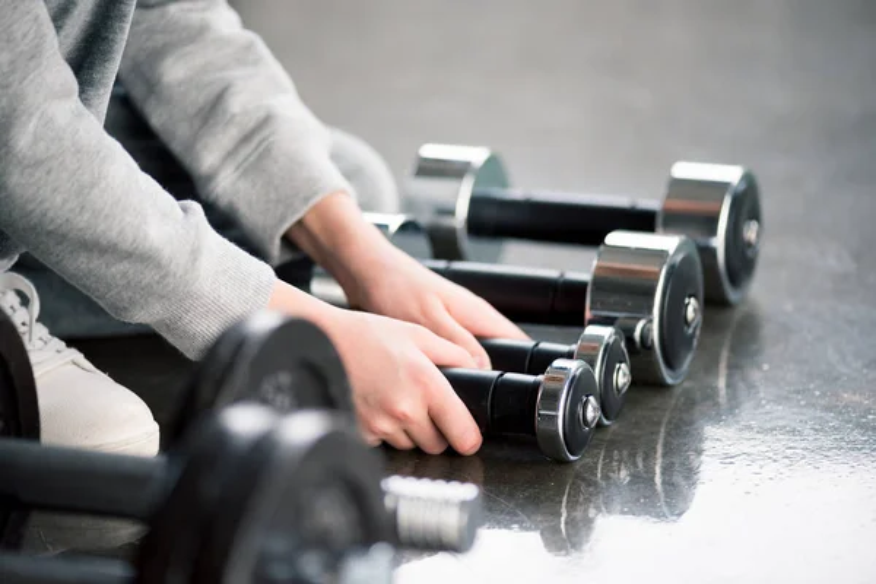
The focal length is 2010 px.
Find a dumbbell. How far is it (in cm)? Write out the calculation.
Position in the image: (593, 218)
Edge pixels: (409, 191), (762, 232)
Span in the image = √((762 − 409)² + (232 − 191)²) = 355 px
Actual span ≈ 27.6 cm
Depth = focal length × actual span ÷ span in the image = 2010 × 27.6 ÷ 355 = 156.3 cm
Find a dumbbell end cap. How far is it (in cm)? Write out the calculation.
Position in the image: (650, 300)
Edge pixels: (631, 231), (670, 384)
Span in the image = √((670 − 631)² + (384 − 231)²) = 158 px
Actual span ≈ 10.5 cm
Depth = focal length × actual span ÷ span in the image = 2010 × 10.5 ÷ 158 = 133.6 cm
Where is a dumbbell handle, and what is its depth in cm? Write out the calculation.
Position in the image: (556, 215)
Edge pixels: (469, 213), (656, 218)
Span in the image = √((656 − 469)² + (218 − 213)²) = 187 px
Actual span ≈ 14.6 cm
Depth = focal length × actual span ÷ span in the image = 2010 × 14.6 ÷ 187 = 156.9 cm
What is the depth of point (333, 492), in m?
0.926
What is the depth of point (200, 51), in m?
1.437
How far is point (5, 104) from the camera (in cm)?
109.6
